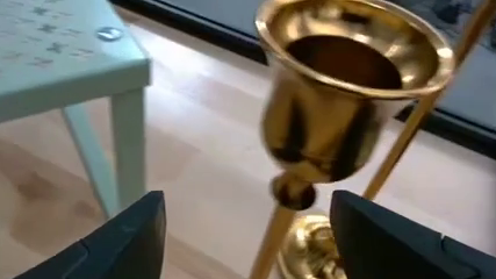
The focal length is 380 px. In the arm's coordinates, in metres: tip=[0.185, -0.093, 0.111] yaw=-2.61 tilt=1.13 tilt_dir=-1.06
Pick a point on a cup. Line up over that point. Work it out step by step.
Cup: at (345, 68)
Where the gripper would land: (257, 210)
Offset right in the picture ≈ 0.013 m
Offset up in the picture ≈ 0.002 m
Picture right, in the arm's axes = (cos(yaw), sin(yaw)) = (cos(-2.61), sin(-2.61)) = (-0.862, -0.507)
Picture up, in the arm's axes = (-sin(yaw), cos(yaw)) = (0.507, -0.862)
Move = offset right × picture right + offset up × picture up = 0.013 × (-0.862, -0.507) + 0.002 × (0.507, -0.862) = (-0.010, -0.008) m
Goal = tip + move = (0.185, -0.093) + (-0.010, -0.008) = (0.175, -0.101) m
Distance to move = √((-0.010)² + (-0.008)²) = 0.013 m
Lined up to begin with (within 0.02 m)? 0.013 < 0.02, so yes
